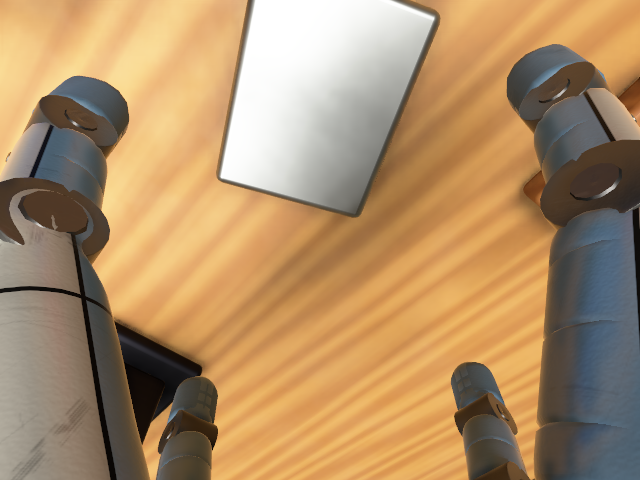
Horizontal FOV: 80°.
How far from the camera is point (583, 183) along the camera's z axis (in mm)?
62

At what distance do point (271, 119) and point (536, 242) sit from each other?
159 mm

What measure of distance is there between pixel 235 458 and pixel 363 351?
15.7cm

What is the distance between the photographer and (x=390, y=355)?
25.5cm

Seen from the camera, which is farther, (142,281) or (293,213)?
(142,281)

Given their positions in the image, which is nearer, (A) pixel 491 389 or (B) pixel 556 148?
(B) pixel 556 148

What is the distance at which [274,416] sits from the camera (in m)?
0.286

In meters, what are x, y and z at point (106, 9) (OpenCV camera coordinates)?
(-0.084, -0.091, 0.149)

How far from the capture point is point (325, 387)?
27.0cm

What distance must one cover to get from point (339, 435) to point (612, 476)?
0.293 m

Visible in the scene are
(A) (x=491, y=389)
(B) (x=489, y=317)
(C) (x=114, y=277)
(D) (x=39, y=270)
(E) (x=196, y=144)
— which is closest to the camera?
(D) (x=39, y=270)

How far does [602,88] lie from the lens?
7.6cm

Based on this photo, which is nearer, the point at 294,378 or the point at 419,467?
the point at 294,378

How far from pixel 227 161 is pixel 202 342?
0.436 feet

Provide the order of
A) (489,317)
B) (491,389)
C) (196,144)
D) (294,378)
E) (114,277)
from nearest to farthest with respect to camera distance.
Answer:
(491,389) < (196,144) < (114,277) < (489,317) < (294,378)

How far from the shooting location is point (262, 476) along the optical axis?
1.078 feet

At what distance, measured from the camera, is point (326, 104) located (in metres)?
0.153

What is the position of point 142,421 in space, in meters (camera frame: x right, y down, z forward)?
(-0.102, 0.104, 0.219)

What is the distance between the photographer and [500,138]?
180 millimetres

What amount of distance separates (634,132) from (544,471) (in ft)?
0.183

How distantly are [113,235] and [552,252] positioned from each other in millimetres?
203

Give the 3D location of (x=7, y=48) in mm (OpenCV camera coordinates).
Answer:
(-128, -78, 155)

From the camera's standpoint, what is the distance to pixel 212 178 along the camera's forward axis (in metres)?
0.187
